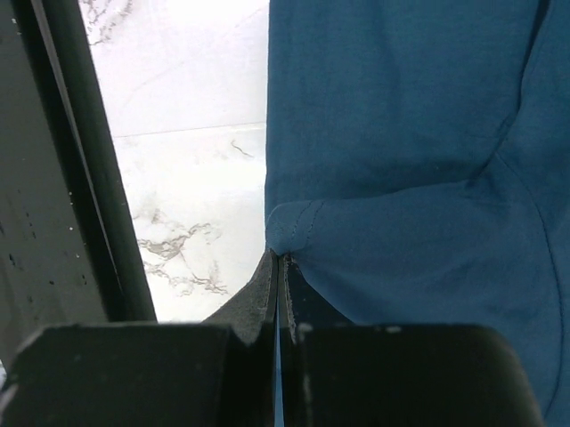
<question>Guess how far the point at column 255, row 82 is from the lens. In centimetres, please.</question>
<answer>17.9 cm</answer>
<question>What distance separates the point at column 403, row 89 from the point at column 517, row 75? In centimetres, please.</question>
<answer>5.1 cm</answer>
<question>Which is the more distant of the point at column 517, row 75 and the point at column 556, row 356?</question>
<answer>the point at column 556, row 356</answer>
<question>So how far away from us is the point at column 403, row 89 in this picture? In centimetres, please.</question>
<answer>16.9 cm</answer>
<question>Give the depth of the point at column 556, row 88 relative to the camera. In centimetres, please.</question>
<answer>15.7 cm</answer>
